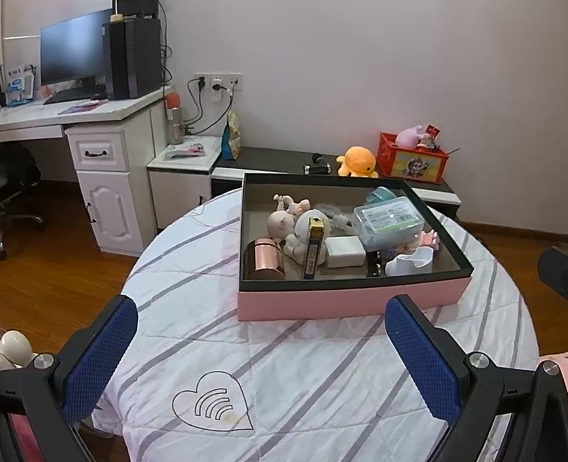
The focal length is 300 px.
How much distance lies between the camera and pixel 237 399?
0.230 m

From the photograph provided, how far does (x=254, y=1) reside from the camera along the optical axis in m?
1.105

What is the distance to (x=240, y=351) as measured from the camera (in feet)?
0.892

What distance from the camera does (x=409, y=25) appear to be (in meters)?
1.127

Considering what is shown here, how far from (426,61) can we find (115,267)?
73.48 inches

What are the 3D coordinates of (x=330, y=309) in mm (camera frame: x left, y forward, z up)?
(-50, 307, -83)

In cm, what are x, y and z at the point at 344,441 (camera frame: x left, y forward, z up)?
(-5.5, 20.4, -17.8)

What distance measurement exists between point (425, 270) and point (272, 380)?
210 mm

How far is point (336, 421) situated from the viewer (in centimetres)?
21.9

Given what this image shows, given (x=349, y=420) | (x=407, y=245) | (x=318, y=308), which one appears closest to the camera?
(x=349, y=420)

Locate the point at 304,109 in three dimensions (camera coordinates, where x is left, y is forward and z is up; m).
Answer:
(-0.109, 1.416, 0.609)

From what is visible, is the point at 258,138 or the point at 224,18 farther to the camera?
the point at 258,138

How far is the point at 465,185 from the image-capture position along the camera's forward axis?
63.12 inches

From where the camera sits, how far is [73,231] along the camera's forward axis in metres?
1.421

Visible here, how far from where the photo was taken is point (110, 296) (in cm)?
112.6

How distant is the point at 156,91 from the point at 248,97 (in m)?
0.463

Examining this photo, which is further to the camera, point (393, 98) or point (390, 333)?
point (393, 98)

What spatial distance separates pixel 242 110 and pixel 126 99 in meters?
0.589

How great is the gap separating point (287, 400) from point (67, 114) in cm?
129.4

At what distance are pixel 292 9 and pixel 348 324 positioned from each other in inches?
55.10

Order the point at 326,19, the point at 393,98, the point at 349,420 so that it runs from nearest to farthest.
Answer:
the point at 349,420
the point at 326,19
the point at 393,98

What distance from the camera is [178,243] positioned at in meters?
0.392

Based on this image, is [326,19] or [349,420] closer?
[349,420]
